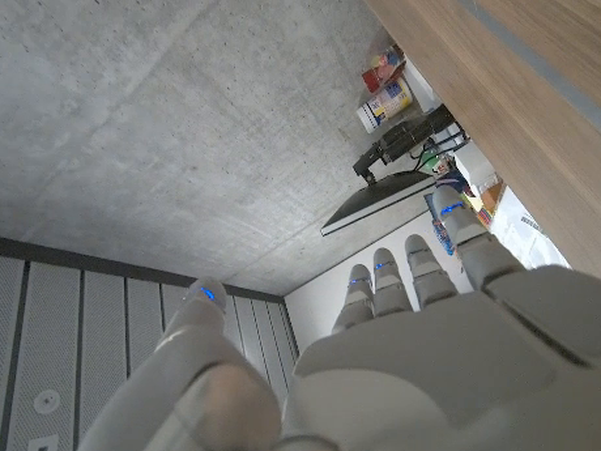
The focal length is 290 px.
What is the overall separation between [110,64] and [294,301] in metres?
2.073

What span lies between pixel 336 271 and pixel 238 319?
89.8 cm

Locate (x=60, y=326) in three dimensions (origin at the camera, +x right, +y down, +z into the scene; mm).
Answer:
(-1002, 391, 1242)

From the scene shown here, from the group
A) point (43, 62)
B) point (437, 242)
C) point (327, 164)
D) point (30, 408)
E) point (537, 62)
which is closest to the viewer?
point (537, 62)

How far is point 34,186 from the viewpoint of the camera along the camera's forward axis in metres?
1.113

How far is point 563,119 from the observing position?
0.254 meters

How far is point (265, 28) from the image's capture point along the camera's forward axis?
3.112 ft

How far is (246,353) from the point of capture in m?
1.988

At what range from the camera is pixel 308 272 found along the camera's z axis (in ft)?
8.099

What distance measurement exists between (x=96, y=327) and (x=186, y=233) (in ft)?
1.824

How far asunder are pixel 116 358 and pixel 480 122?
1.593 meters

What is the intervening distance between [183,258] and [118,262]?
12.72 inches

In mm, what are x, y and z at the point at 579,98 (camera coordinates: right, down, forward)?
(223, -93, 226)

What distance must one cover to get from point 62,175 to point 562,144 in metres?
1.409

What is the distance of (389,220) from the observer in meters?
2.204

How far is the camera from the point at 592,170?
250 mm

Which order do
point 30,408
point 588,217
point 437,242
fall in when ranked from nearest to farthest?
point 588,217 < point 30,408 < point 437,242

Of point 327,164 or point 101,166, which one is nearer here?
point 101,166

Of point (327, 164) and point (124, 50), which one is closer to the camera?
point (124, 50)

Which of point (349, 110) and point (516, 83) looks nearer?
point (516, 83)

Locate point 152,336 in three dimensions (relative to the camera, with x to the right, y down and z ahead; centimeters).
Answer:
(-77.3, 53.8, 152.8)

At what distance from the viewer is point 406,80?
1181 millimetres

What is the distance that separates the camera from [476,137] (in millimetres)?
485
